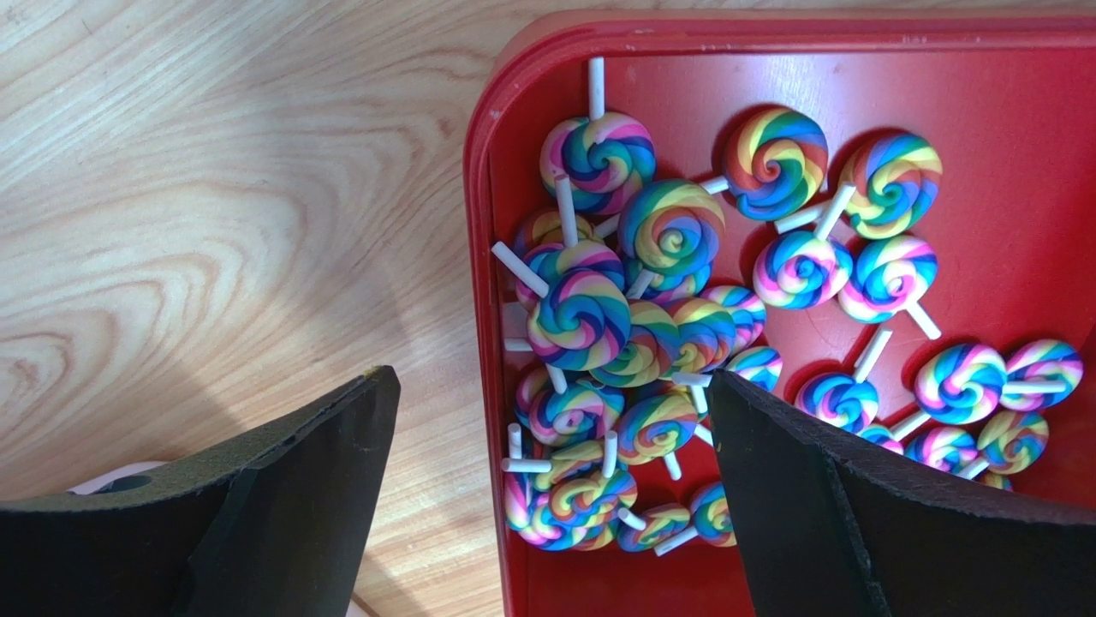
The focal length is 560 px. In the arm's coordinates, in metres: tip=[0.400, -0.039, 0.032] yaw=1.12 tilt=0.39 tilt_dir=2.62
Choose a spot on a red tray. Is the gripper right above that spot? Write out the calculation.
Red tray: pixel (979, 80)
Going straight down, the gripper lands at: (552, 372)
Gap right in the image ≈ 0.103 m
Gap up in the image ≈ 0.076 m
Image right, in the arm's axes = (cos(yaw), sin(yaw)) = (cos(1.12), sin(1.12)) = (0.436, 0.900)
Image up, in the arm's axes = (-sin(yaw), cos(yaw)) = (-0.900, 0.436)
Move = gap right × image right + gap up × image up = 0.103 × (0.436, 0.900) + 0.076 × (-0.900, 0.436) = (-0.023, 0.126) m
Goal = tip + move = (0.400, -0.039) + (-0.023, 0.126) = (0.377, 0.087) m
Length of the move = √((-0.023)² + 0.126²) = 0.128 m
Lined up (within 0.02 m)? 0.128 ≥ 0.02, so no
